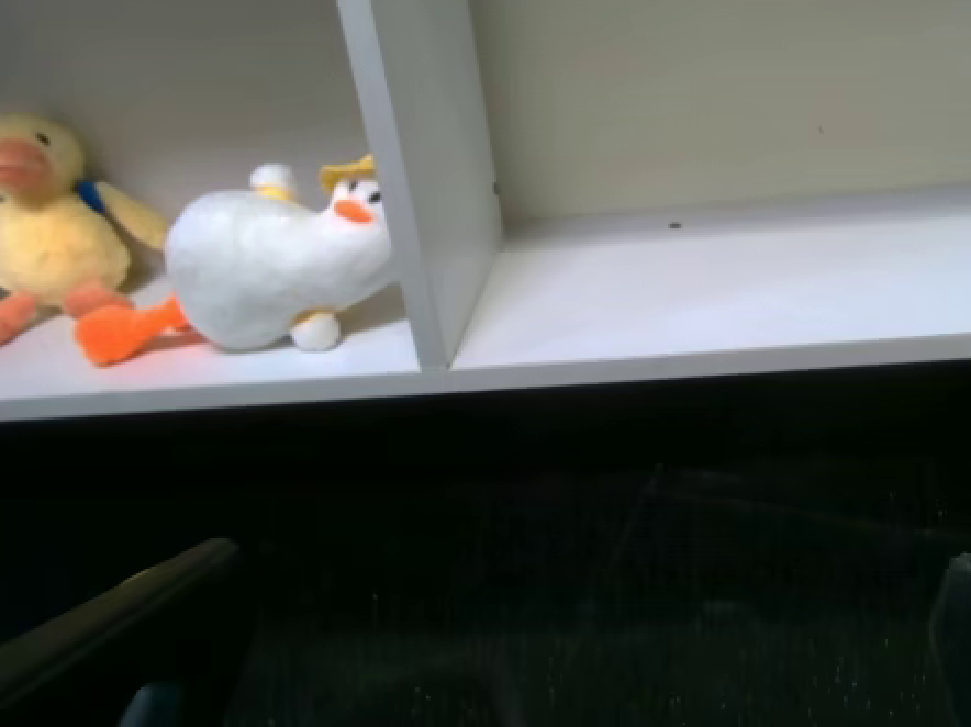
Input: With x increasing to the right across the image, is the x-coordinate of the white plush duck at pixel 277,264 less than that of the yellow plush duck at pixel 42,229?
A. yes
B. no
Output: B.
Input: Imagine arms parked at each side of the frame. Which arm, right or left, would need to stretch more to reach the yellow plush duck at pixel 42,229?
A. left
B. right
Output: B.
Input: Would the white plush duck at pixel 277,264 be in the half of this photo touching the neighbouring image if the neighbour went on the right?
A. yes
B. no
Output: B.
